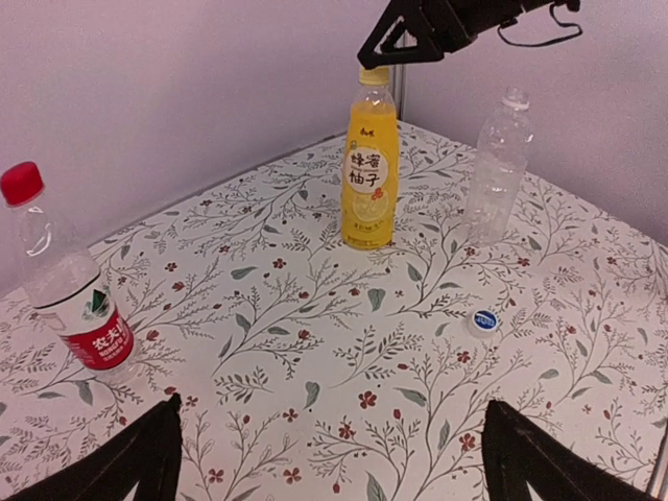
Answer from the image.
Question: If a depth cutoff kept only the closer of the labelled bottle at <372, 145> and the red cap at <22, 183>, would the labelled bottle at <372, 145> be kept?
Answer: No

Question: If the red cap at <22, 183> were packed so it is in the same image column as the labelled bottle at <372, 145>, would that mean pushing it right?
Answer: Yes

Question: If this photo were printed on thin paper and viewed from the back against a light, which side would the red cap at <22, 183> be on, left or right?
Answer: Right

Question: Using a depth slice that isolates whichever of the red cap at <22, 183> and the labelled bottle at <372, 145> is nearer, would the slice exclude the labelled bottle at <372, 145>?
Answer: Yes

